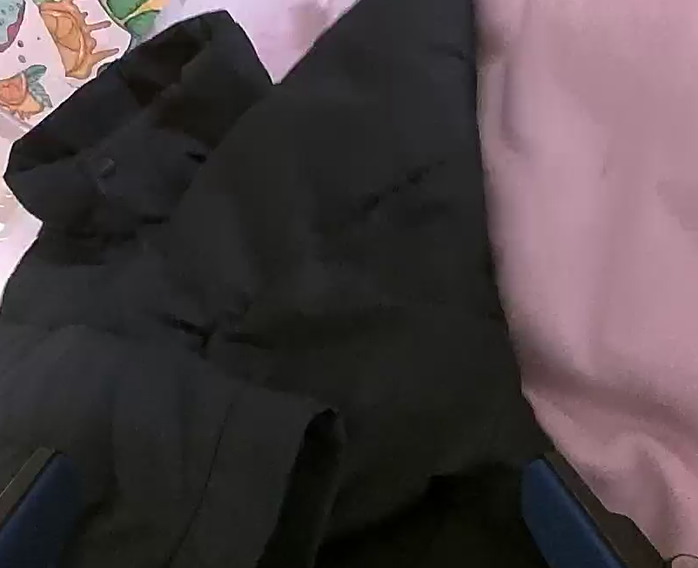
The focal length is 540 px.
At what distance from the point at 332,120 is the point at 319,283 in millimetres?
75

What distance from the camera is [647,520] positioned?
0.111 meters

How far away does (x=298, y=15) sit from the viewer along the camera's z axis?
389 mm

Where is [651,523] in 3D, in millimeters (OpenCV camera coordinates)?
(79, 60, 110)

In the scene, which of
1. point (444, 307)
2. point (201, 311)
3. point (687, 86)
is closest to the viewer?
point (687, 86)

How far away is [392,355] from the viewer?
16.3 cm

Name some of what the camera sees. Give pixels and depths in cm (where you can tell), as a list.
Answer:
- sleeve cuff [273, 476]
- jacket [292, 250]: 21.6 cm

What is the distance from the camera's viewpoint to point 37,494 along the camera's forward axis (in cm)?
8.5

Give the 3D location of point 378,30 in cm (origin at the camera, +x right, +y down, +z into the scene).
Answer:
(1.5, -11.6, 22.4)

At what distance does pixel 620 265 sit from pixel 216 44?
10.09 inches

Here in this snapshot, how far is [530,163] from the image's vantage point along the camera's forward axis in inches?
6.75

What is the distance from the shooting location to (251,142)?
26.1 centimetres

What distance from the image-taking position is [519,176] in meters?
0.176

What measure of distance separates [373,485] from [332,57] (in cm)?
19.9

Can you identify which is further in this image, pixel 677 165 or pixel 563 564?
pixel 677 165

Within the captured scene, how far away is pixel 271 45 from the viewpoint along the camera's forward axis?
40.5 cm

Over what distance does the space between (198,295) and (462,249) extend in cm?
14.9
